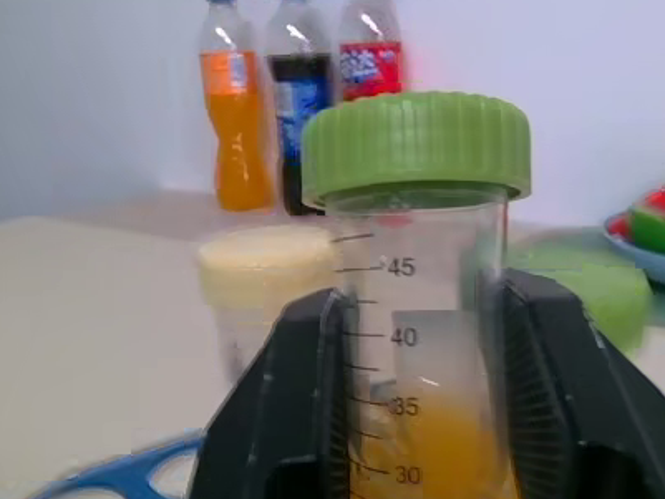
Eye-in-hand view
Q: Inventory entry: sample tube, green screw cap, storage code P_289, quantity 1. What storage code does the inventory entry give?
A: P_289
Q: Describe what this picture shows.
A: A clear graduated tube with a green lid is between two black gripper jaws above a pale table, with soda bottles, other lidded containers, a blue-handled object and a dish in the background.
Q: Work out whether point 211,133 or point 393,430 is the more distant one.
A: point 211,133
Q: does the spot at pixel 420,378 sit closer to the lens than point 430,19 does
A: yep
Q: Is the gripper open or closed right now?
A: It is partly open, with a black jaw on each side of a clear tube.
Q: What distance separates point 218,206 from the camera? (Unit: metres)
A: about 0.827 m
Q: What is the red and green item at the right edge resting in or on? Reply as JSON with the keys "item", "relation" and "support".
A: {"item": "red and green item", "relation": "in", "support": "light blue dish"}
